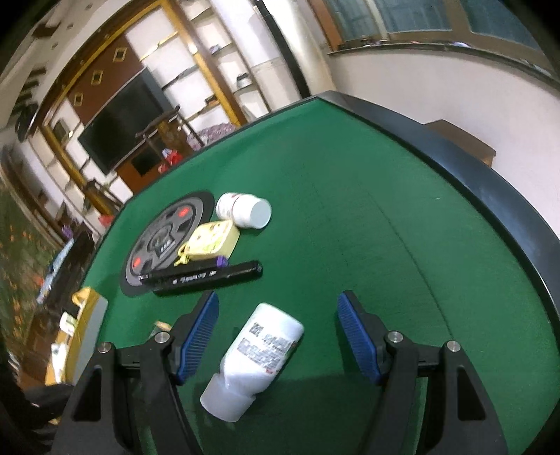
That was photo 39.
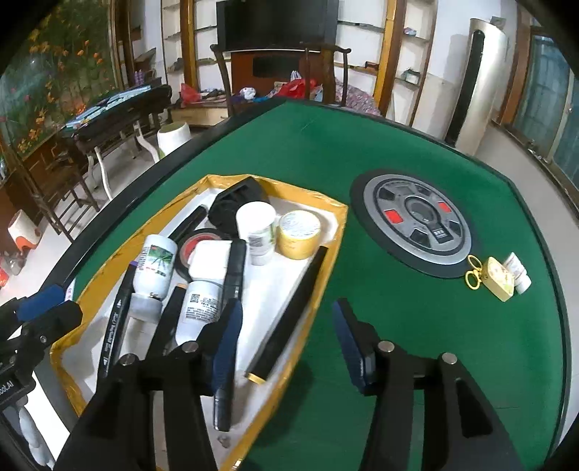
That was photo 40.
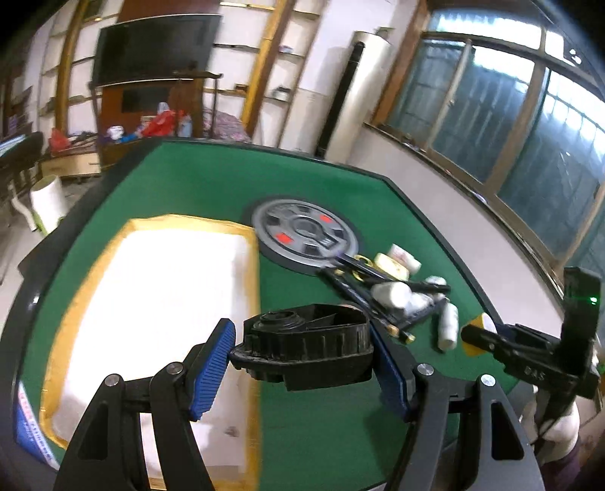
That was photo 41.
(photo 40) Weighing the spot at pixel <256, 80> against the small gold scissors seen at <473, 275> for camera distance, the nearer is the small gold scissors seen at <473, 275>.
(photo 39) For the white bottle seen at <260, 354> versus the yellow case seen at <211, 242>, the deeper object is the yellow case.
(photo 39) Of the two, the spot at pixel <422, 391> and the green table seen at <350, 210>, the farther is the green table seen at <350, 210>.
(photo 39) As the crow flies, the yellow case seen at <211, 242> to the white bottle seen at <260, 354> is 0.143 m.
